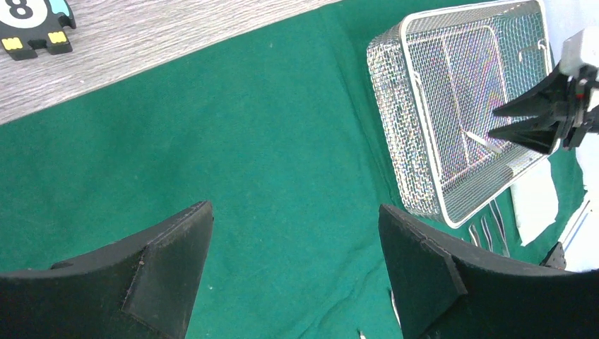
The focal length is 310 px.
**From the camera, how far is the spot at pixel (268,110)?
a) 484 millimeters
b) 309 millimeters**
b)

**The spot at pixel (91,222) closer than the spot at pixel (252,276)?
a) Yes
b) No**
a)

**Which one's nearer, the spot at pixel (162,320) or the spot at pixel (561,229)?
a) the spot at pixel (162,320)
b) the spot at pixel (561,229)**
a)

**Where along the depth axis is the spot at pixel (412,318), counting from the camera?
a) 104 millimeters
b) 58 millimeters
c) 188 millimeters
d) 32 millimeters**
a)

